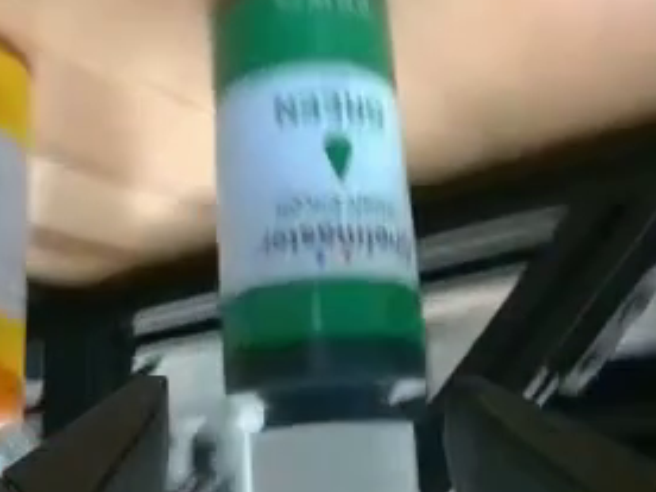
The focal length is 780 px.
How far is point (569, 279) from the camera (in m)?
0.206
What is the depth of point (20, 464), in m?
0.078
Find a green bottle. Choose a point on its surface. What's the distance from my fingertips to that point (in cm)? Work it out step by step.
Where the fingertips would meet: pixel (324, 419), depth ≈ 10.9 cm
Green bottle: pixel (312, 269), depth ≈ 12.5 cm
Forward = object depth − fingertip depth = 12.5 − 10.9 = 1.6 cm
Right of the fingertips ≈ 0.0 cm
Down from the fingertips ≈ -2.1 cm
Distance = √(forward² + right² + down²) = √(1.6² + 0.0² + (-2.1)²) = 2.6 cm
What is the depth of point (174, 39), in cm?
16.0
